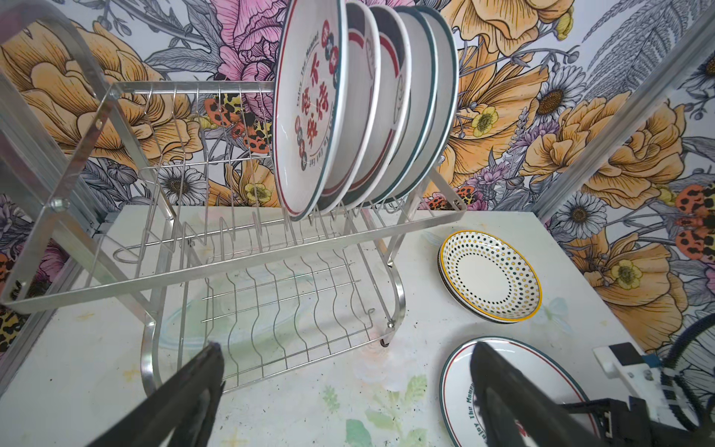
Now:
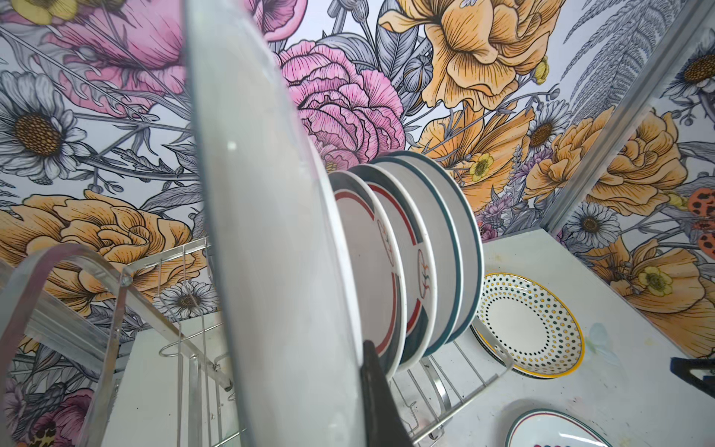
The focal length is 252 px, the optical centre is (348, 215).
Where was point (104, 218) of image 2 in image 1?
[109, 61]
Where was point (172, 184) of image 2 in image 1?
[179, 43]
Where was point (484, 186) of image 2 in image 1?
[483, 146]
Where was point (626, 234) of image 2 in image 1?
[610, 226]
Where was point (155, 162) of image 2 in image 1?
[166, 11]
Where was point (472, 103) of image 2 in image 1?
[488, 41]
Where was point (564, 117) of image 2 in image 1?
[577, 88]
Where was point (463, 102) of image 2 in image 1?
[479, 37]
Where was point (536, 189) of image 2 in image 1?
[534, 167]
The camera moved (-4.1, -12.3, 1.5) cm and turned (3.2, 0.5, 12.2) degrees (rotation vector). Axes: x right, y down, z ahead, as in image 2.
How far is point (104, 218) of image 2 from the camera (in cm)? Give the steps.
Match in image 1: (109, 61)
Lens distortion: small, but non-square pixels can throw off triangulation
Depth by eye ≈ 38.5 cm
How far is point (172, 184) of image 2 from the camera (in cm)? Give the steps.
Match in image 1: (179, 43)
Lens distortion: small, but non-square pixels can throw off triangulation
Depth by eye ≈ 38.5 cm
